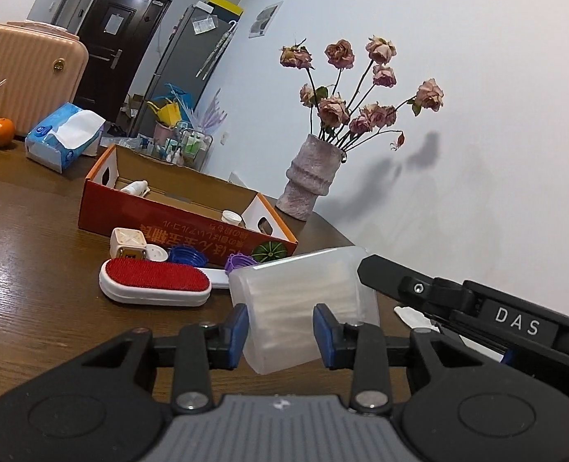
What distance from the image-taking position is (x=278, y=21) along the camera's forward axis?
1.914m

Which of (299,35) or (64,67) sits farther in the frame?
(299,35)

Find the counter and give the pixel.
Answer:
[17, 290]

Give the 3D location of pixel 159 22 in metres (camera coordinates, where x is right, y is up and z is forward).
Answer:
(-1.894, 3.172, 3.599)

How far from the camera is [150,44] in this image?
3727 mm

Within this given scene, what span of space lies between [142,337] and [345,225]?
3.209 ft

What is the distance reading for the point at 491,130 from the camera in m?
0.655

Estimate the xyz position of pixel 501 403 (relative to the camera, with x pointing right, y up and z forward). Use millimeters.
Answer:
(48, -38, 47)

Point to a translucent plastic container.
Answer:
[305, 310]

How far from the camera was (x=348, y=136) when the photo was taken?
823 millimetres

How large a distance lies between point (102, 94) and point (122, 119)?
26.08 inches

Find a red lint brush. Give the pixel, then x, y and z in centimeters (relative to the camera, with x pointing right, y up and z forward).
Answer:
(155,282), at (-13.6, -5.4, 30.1)

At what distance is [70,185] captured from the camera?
0.432 meters

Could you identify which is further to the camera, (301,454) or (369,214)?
(369,214)

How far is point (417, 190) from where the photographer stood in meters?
0.827

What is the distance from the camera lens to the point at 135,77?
12.797 ft

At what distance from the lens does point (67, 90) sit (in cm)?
48.0

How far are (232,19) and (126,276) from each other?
3402mm

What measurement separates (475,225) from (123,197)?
756mm

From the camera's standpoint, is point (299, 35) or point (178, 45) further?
point (178, 45)
